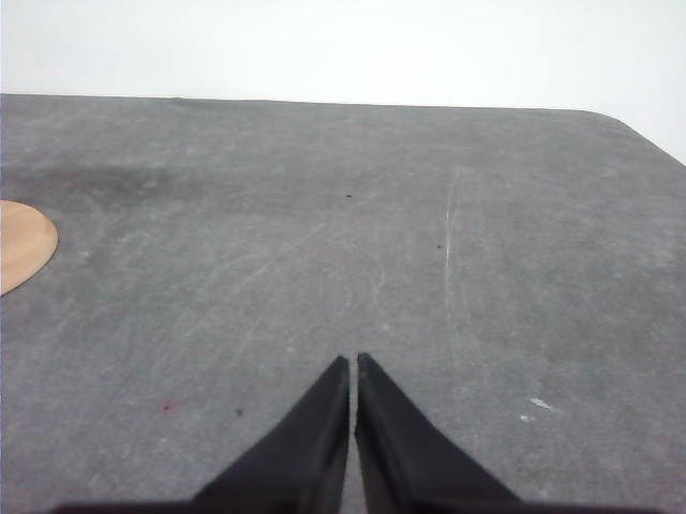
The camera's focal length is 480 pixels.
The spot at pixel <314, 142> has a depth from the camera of 56 centimeters.
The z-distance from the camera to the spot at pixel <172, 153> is 52 centimeters.
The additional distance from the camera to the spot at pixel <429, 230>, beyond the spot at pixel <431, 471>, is 34 centimeters.
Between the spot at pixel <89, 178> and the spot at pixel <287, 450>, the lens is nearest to the spot at pixel <287, 450>.
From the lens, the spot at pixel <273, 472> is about 6 centimeters away.
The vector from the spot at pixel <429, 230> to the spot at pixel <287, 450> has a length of 35 centimeters.
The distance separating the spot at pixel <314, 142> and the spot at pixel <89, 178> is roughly 24 centimeters.
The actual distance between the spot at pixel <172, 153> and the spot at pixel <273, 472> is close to 51 centimeters.
